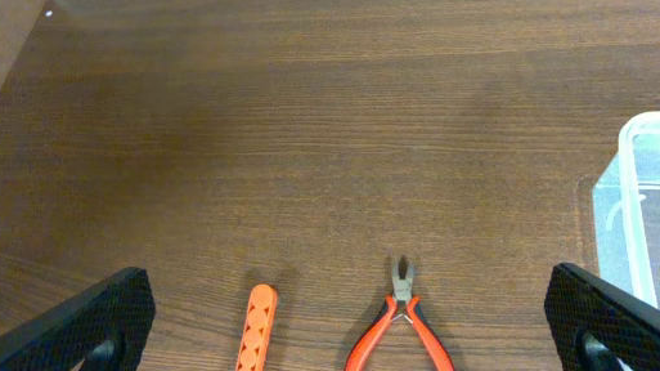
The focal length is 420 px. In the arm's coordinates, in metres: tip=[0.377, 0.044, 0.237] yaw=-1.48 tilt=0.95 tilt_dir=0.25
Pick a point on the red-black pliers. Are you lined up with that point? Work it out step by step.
Red-black pliers: at (398, 300)
Spot straight below the gripper: (419, 334)
Offset right in the picture ≈ -0.015 m
Offset up in the picture ≈ 0.024 m
Picture right, in the arm's axes = (cos(yaw), sin(yaw)) = (cos(-1.48), sin(-1.48)) = (0.091, -0.996)
Picture up, in the arm's axes = (-sin(yaw), cos(yaw)) = (0.996, 0.091)
Move = offset right · picture right + offset up · picture up = -0.015 · (0.091, -0.996) + 0.024 · (0.996, 0.091) = (0.023, 0.017) m
Goal = tip + move = (0.377, 0.044) + (0.023, 0.017) = (0.400, 0.061) m
Length of the move = √(0.023² + 0.017²) = 0.029 m
Lined up (within 0.02 m)? 0.029 ≥ 0.02, so no
